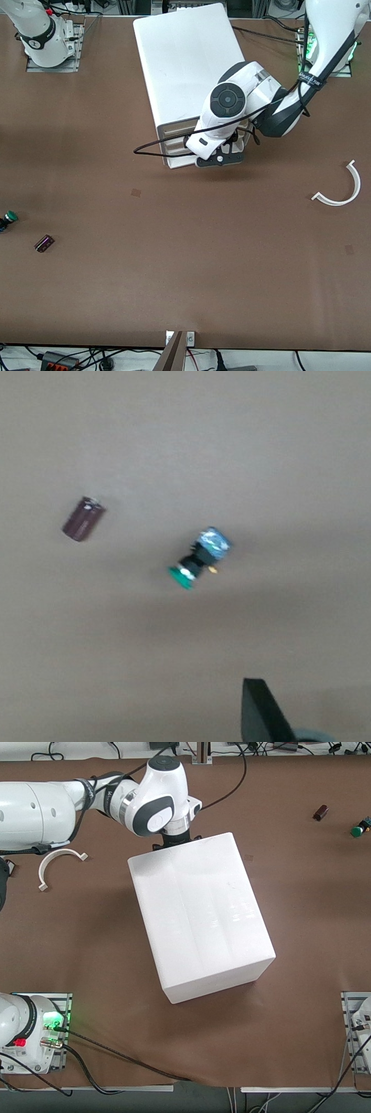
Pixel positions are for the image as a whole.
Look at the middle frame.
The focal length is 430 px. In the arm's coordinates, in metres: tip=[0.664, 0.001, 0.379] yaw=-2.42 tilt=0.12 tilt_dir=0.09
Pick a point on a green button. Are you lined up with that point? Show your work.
Green button: pixel (195, 561)
Where the gripper would land: (166, 564)
Error right in the picture ≈ 0.036 m
Error up in the picture ≈ 0.007 m
Picture right, in the arm's axes = (cos(yaw), sin(yaw)) = (cos(-2.42), sin(-2.42)) = (-0.751, -0.661)
Picture up, in the arm's axes = (-sin(yaw), cos(yaw)) = (0.661, -0.751)
Move = error right × picture right + error up × picture up = 0.036 × (-0.751, -0.661) + 0.007 × (0.661, -0.751) = (-0.022, -0.029) m
Goal = tip + move = (0.664, 0.001) + (-0.022, -0.029) = (0.642, -0.028) m
Length of the move = √((-0.022)² + (-0.029)²) = 0.036 m
Lined up (within 0.02 m)? 0.036 ≥ 0.02, so no
